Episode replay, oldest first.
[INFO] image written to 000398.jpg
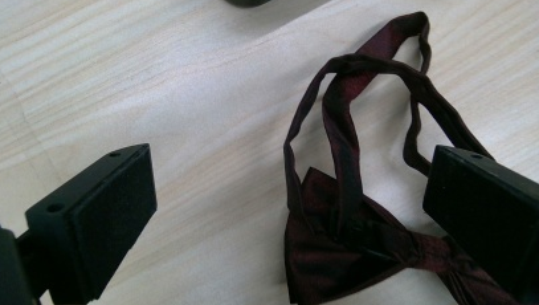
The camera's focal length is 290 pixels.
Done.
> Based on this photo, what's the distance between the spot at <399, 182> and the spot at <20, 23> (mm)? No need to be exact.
about 201 mm
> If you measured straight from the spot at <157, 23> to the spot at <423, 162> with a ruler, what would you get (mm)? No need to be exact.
about 146 mm
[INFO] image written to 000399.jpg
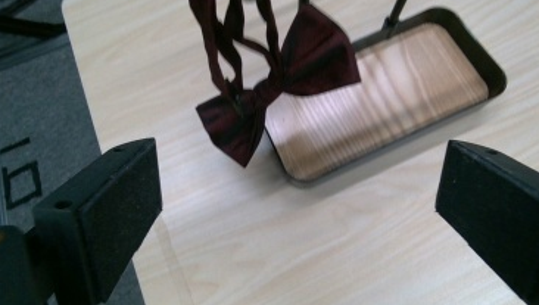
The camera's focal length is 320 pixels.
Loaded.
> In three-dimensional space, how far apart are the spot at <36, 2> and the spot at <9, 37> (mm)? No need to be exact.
about 168 mm
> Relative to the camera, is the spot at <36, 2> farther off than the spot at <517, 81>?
yes
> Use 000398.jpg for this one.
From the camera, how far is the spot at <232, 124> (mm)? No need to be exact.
about 140 mm
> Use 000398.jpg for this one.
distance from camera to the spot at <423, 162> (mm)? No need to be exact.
about 137 mm
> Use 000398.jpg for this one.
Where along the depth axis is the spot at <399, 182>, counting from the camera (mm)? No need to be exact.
about 138 mm
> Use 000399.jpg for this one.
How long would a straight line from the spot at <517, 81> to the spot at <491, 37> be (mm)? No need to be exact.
about 51 mm
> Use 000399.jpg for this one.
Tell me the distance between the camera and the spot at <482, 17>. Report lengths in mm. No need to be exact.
about 312 mm
